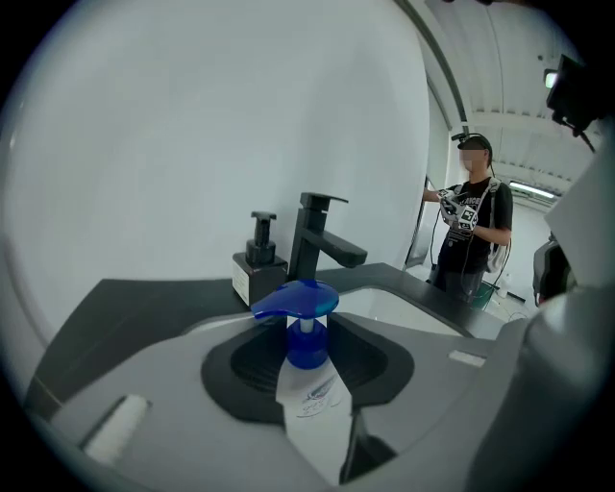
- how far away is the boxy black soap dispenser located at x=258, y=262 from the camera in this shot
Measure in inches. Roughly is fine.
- 8 in
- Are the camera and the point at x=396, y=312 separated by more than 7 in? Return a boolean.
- true
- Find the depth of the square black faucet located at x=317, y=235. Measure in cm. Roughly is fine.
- 20 cm
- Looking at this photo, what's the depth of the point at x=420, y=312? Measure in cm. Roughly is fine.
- 26 cm
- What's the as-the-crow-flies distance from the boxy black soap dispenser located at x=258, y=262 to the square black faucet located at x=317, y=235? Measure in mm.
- 92 mm
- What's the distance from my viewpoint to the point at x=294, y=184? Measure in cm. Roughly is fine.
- 28 cm
